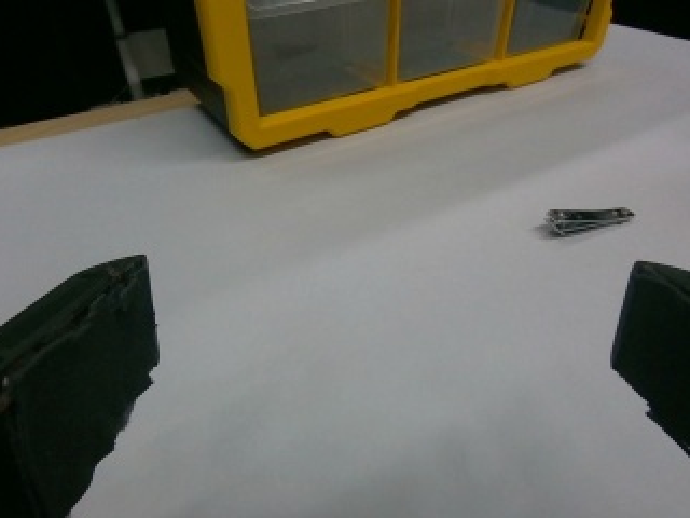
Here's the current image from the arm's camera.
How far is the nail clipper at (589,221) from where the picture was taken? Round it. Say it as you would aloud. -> Twenty-six centimetres.
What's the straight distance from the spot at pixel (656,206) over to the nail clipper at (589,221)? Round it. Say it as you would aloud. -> Six centimetres.
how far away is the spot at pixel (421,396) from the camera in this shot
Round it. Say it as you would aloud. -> Nineteen centimetres.
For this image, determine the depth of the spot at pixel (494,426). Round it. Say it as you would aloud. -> Eighteen centimetres.
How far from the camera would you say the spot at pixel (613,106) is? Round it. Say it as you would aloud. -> Forty-one centimetres.
